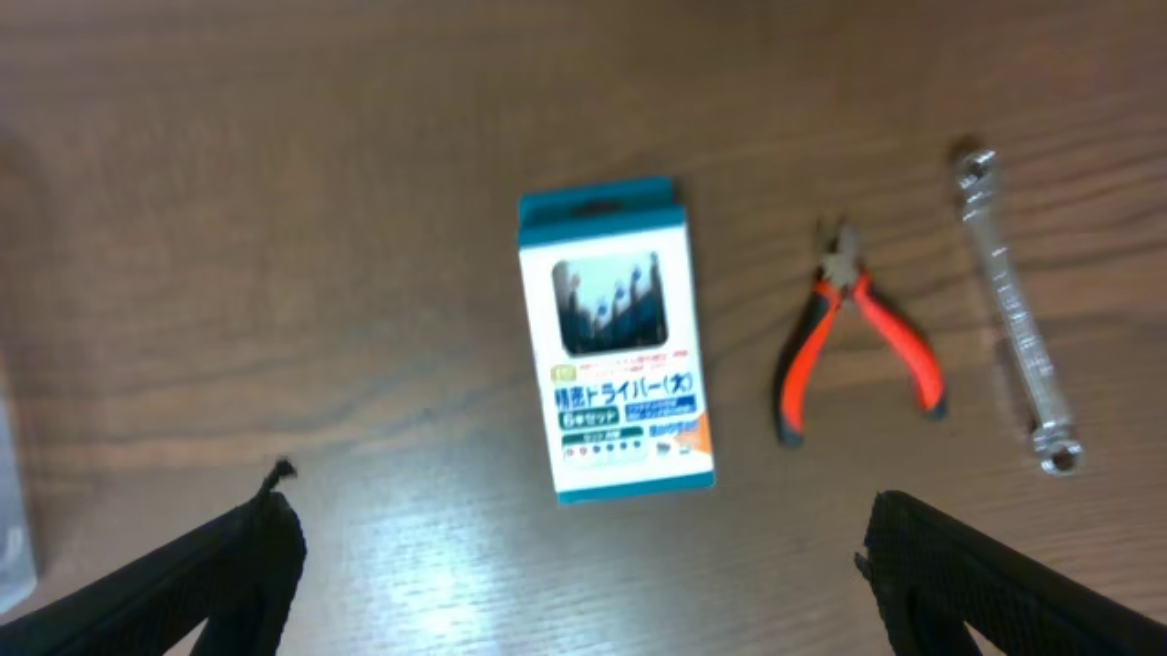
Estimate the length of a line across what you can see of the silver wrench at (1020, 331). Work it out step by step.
True span: about 16.4 cm
Opposite edges: (968, 153), (1063, 474)
Apparent span = sqrt((1063 - 968)^2 + (474 - 153)^2) = 335 px
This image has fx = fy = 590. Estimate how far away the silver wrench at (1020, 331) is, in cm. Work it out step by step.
Distance from the camera = focal length * true span / apparent span = 590 * 16.4 / 335 = 28.9 cm
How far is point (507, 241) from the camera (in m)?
0.289
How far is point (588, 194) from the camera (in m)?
0.283
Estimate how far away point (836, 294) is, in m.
0.279
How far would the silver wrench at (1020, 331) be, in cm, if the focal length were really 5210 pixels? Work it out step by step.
Distance from the camera = focal length * true span / apparent span = 5210 * 16.4 / 335 = 255.1 cm
